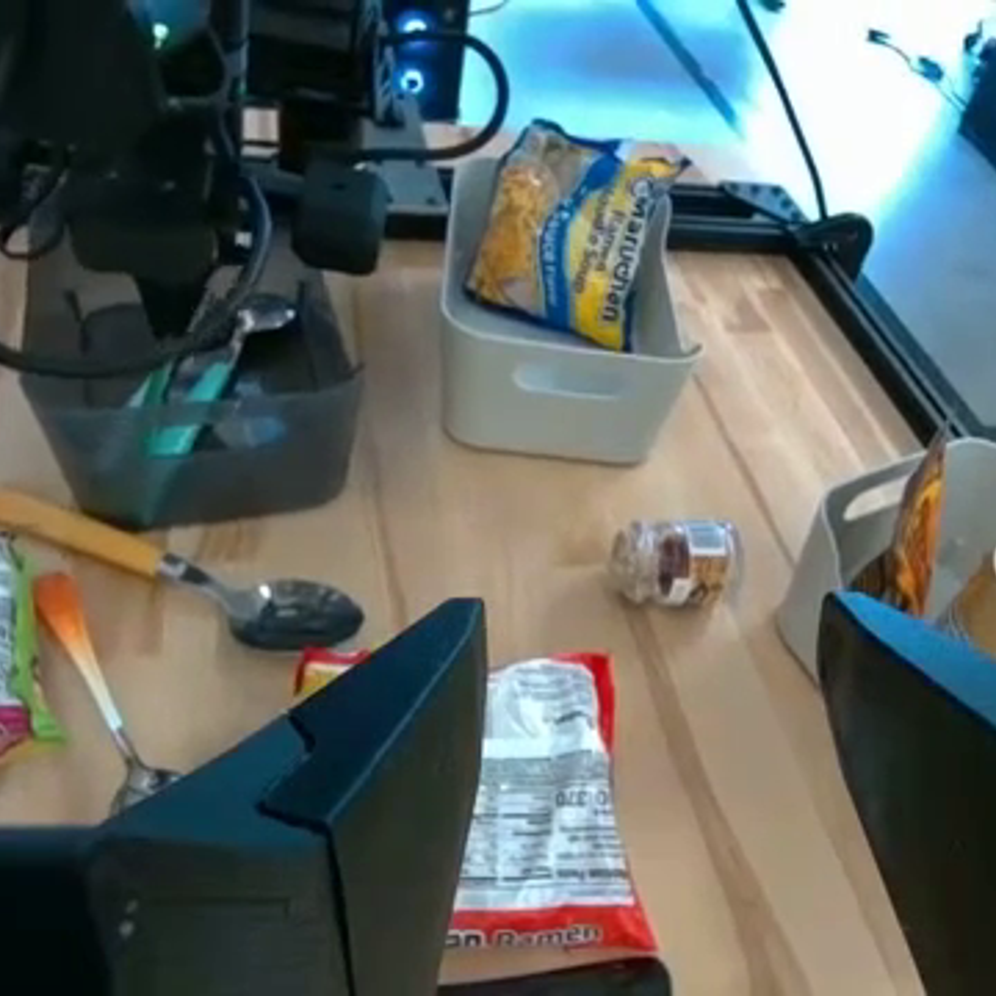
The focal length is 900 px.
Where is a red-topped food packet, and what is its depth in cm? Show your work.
Pixel: (546, 889)
Edge pixels: (551, 943), (556, 655)
Apparent size = √((556 - 551)² + (943 - 655)²) = 288 px
Actual size ≈ 10.7 cm
Depth = focal length × actual size / apparent size = 900 × 10.7 / 288 = 33.4 cm
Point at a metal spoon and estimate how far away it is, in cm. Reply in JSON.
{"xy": [289, 612], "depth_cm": 38.4}
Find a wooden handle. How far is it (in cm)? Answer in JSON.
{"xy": [12, 510], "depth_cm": 40.1}
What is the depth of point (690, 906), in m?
0.35
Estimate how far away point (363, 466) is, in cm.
47.3
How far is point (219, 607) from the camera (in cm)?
39.6
